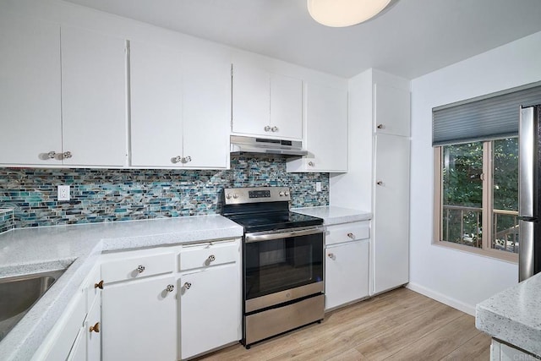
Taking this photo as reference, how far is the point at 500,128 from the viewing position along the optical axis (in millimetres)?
2104

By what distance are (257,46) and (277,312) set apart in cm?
219

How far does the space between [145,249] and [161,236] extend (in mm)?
123

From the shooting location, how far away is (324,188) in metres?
2.99

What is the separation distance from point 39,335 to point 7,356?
0.43 ft

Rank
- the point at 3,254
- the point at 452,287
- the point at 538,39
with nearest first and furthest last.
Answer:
1. the point at 3,254
2. the point at 538,39
3. the point at 452,287

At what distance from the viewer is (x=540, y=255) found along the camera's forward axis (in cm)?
133

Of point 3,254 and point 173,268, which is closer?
point 3,254

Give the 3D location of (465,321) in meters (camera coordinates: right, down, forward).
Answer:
(1.74, 1.26, 2.18)

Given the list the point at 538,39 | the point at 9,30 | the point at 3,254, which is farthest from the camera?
the point at 538,39

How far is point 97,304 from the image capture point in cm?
132

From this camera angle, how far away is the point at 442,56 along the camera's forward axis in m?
2.26

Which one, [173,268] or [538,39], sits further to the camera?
[538,39]

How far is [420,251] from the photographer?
2.70m

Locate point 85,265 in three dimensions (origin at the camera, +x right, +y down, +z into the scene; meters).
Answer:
(-0.82, 0.37, 1.08)

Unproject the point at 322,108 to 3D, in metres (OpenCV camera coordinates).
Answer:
(0.55, -0.75, 2.55)

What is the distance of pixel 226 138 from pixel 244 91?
449 millimetres

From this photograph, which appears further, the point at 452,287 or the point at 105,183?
the point at 452,287

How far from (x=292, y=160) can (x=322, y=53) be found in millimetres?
1035

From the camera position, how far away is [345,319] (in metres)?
2.24

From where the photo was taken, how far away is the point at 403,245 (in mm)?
2732

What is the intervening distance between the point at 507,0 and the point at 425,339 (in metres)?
2.46

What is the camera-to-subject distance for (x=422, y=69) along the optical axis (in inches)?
99.6
